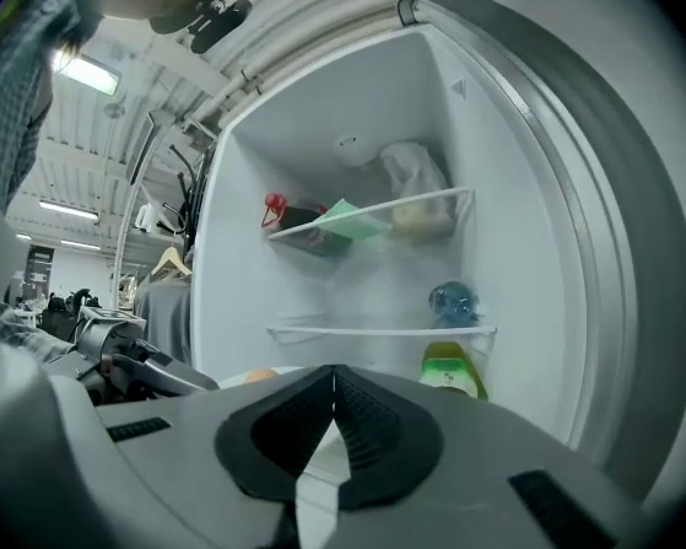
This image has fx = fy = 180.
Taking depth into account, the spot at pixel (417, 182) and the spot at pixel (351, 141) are one hundred seventy-seven millimetres apart.
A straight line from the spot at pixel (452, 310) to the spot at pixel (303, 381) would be three hundred four millimetres long.
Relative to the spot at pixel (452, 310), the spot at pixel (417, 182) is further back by fifty-one millimetres.
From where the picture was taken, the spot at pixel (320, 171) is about four hundred sixty-seven millimetres away.
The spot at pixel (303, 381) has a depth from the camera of eighty-three millimetres.
